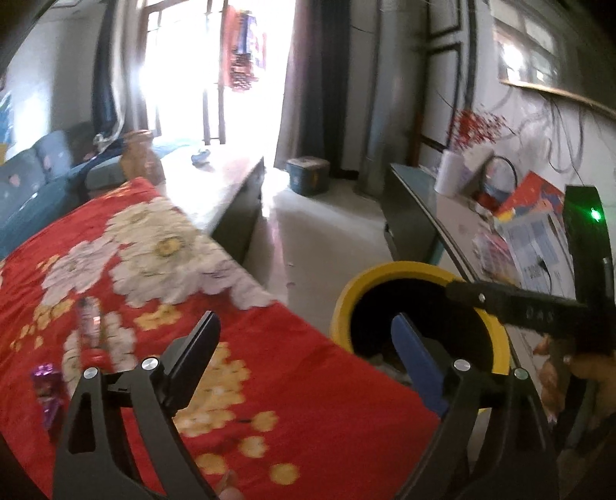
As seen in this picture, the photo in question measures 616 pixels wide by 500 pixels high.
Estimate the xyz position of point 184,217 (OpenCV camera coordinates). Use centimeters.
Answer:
(-18.9, -5.5, 33.0)

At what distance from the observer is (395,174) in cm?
109.9

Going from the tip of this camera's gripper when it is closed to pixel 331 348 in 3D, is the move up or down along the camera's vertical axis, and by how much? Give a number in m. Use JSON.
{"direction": "down", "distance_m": 0.044}

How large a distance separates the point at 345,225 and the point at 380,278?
3.790 feet

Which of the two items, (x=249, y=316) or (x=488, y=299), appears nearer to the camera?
(x=488, y=299)

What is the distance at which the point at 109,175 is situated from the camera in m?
1.21

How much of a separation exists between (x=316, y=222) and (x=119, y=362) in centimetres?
140.0

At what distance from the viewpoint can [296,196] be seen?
1.78 m

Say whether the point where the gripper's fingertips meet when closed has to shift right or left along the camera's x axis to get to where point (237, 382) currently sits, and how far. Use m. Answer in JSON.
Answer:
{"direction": "left", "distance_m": 0.051}

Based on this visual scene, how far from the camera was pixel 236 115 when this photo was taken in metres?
2.22

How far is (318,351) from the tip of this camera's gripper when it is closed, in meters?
0.07

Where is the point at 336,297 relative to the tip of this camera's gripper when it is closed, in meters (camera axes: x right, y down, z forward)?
(0.131, 0.160, 0.869)

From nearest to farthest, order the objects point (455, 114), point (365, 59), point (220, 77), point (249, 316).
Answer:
point (249, 316) < point (455, 114) < point (365, 59) < point (220, 77)

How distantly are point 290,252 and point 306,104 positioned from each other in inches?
48.83

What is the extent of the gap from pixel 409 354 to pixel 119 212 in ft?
1.66

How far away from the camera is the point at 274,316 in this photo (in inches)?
8.00

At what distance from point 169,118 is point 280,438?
2.82 m

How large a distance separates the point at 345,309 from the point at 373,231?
1.22 meters

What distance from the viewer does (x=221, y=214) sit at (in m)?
0.67

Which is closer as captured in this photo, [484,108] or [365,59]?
[484,108]

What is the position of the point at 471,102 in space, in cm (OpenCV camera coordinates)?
(89.1, -80.8, 84.5)

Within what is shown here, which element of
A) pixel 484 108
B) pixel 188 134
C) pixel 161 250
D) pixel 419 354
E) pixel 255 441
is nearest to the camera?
pixel 419 354

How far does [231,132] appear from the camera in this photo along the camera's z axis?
87.38 inches

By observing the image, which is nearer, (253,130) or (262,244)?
(262,244)

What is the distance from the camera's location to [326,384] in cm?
15.4

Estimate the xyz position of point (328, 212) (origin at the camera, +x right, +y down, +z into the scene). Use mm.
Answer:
(150, -275, 1604)

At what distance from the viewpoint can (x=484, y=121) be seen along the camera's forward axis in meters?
0.63
